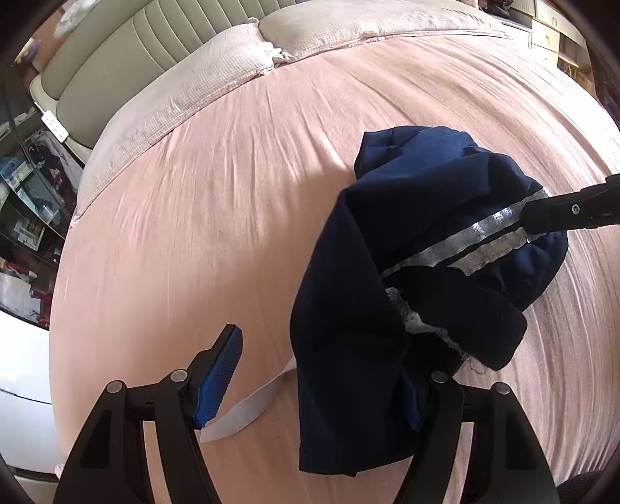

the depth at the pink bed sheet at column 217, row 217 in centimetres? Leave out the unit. 21.1
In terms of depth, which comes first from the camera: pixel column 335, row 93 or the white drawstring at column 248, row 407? white drawstring at column 248, row 407
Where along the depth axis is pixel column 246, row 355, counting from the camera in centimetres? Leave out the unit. 15.3
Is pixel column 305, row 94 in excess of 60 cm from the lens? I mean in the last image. no
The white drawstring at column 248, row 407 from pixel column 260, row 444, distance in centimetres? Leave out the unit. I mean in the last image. 2.8
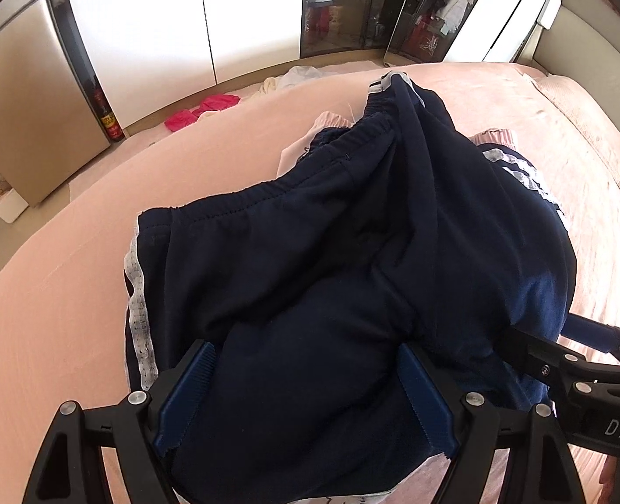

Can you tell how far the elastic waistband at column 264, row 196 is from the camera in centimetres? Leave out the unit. 12.5
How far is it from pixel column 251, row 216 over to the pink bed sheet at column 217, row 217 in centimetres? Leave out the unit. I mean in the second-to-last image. 4.0
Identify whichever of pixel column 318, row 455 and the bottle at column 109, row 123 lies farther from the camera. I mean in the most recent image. bottle at column 109, row 123
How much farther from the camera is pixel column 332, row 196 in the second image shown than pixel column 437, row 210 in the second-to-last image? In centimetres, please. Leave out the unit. 3.8
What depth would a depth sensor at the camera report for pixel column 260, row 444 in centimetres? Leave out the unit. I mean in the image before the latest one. 12.5
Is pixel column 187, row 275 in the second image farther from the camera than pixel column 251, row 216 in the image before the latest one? no
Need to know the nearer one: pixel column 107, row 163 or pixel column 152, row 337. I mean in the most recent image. pixel column 152, row 337
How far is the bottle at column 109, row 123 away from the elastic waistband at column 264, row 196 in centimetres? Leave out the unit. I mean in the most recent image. 97.2
